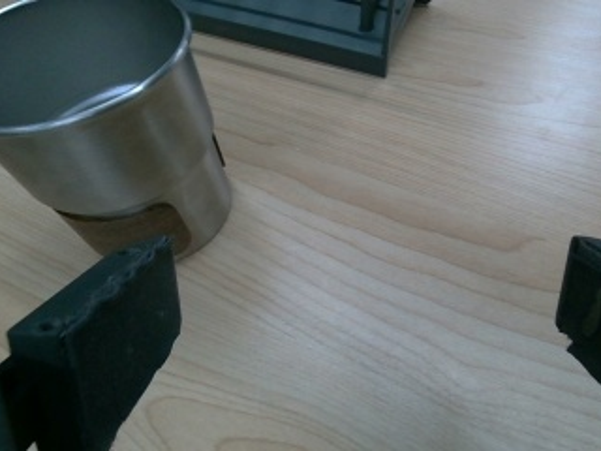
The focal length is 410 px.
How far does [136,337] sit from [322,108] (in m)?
0.182

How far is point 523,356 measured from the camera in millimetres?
142

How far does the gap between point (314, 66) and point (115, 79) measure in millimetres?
119

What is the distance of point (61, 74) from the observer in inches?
6.64

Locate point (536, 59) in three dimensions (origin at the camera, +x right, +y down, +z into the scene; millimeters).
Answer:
(144, -102, 238)

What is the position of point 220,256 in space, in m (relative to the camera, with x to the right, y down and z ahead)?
(-0.034, 0.013, 0.181)

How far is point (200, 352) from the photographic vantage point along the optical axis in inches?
6.21

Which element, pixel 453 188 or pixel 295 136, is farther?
pixel 295 136

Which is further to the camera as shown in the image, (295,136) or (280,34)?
(280,34)

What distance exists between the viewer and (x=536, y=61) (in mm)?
237

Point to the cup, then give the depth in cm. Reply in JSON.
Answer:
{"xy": [92, 123], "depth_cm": 11.3}

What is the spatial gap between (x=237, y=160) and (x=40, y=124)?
0.110 meters

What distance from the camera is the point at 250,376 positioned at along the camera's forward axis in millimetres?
150

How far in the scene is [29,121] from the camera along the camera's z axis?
0.166 metres

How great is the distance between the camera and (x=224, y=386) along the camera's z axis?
0.491 feet

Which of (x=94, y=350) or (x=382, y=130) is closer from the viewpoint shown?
(x=94, y=350)

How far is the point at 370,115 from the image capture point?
22.3 centimetres

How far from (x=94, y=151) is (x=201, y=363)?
0.083 metres
